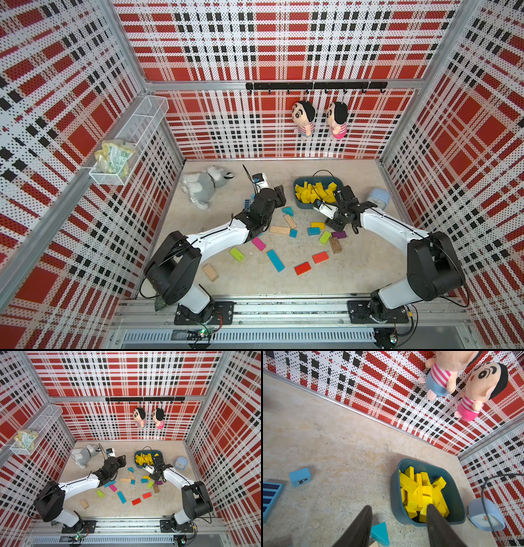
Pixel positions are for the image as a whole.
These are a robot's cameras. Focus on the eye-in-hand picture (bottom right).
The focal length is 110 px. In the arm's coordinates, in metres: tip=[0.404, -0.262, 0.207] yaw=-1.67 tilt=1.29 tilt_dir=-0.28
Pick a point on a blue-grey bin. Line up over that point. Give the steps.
Blue-grey bin: pixel (395, 495)
Going straight down, the gripper lands at: (345, 539)
Gap right in the picture ≈ 0.083 m
Gap up in the picture ≈ 0.081 m
Picture right, in the arm's axes = (cos(yaw), sin(yaw)) = (cos(-1.67), sin(-1.67)) = (-0.099, -0.995)
Picture up, in the arm's axes = (-sin(yaw), cos(yaw)) = (0.995, -0.099)
Move = gap right × picture right + gap up × picture up = 0.083 × (-0.099, -0.995) + 0.081 × (0.995, -0.099) = (0.072, -0.091) m
New position = tip + move = (0.404, -0.262) + (0.072, -0.091) = (0.476, -0.353) m
Length of the move = √(0.072² + (-0.091)²) = 0.116 m
Lined up before moving (within 0.02 m)? 0.116 ≥ 0.02, so no
